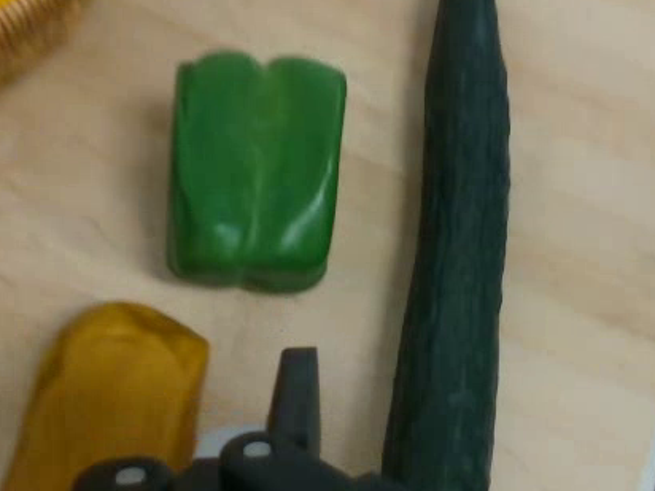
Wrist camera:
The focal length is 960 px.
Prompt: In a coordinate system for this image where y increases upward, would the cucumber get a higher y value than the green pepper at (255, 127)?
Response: no

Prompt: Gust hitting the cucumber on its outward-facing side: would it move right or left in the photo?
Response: left

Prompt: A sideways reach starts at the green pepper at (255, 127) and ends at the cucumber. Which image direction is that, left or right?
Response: right

